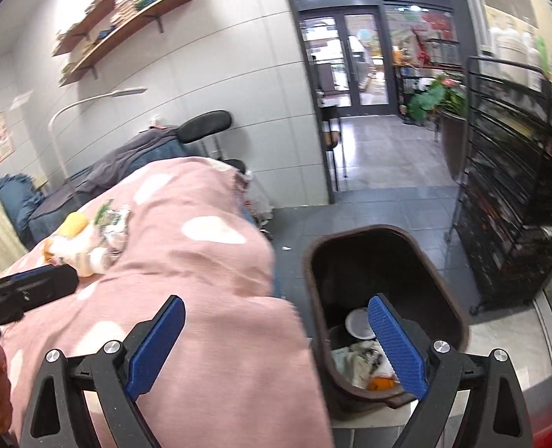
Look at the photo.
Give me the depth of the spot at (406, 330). 7.7 centimeters
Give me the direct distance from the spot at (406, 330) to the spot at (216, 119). 132.4 centimeters
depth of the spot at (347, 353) 46.9 centimeters
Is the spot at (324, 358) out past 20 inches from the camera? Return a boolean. false
